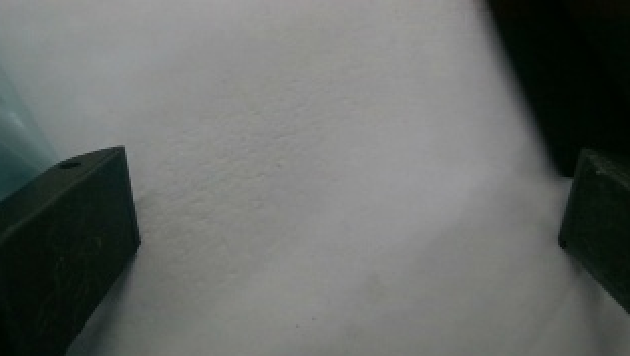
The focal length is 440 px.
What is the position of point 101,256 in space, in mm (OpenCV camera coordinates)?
(-36, 13, 75)

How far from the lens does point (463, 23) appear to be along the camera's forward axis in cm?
12.1

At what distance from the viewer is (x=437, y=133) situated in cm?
10.7

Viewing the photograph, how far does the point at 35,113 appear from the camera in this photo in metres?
0.11

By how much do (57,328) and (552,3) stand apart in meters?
0.13

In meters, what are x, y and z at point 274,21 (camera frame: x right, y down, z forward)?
(-0.011, -0.043, 0.120)

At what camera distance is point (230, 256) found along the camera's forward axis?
94 mm

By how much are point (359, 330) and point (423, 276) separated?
0.059ft

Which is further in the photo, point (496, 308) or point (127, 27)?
point (127, 27)

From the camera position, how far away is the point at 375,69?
11.4 centimetres

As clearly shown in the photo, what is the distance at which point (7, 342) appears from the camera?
57 millimetres

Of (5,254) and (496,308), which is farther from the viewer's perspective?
(496,308)

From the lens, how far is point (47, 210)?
0.06 metres

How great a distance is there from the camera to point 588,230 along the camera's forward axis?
0.247 ft

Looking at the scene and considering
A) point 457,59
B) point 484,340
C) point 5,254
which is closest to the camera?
point 5,254

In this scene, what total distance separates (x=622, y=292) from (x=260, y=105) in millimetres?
83

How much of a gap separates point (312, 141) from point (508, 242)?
0.164ft

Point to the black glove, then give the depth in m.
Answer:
(618, 45), 0.095 m
